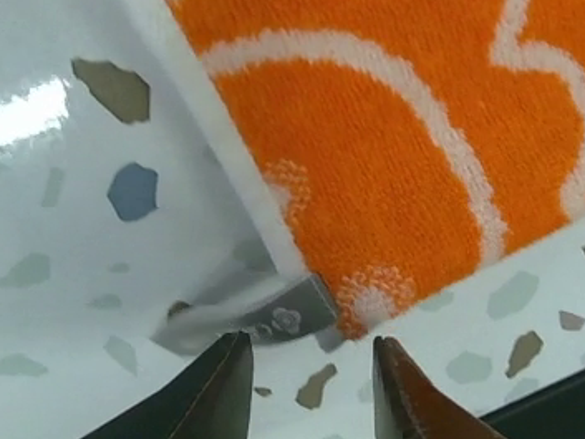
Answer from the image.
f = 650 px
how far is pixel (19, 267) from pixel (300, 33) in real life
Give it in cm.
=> About 9.2 cm
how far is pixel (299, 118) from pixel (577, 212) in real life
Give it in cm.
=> About 7.6 cm
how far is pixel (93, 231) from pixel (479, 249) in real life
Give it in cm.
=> About 9.6 cm
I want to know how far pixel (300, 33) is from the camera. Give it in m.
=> About 0.129 m
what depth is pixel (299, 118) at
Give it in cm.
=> About 13.8 cm
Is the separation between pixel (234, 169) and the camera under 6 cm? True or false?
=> False
